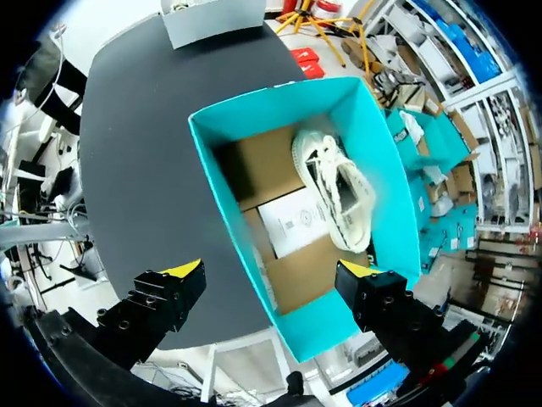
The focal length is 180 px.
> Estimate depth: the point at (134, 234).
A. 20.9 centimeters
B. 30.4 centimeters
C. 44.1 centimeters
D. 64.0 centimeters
B. 30.4 centimeters
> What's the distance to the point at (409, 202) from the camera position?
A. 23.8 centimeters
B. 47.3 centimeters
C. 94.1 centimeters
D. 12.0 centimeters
A. 23.8 centimeters
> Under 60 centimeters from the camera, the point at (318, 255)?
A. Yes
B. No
A. Yes
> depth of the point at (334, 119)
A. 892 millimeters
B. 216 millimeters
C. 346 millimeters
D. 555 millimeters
C. 346 millimeters
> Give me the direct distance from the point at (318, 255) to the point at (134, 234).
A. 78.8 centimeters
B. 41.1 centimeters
B. 41.1 centimeters
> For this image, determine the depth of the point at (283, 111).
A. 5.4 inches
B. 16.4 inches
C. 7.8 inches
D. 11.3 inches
D. 11.3 inches
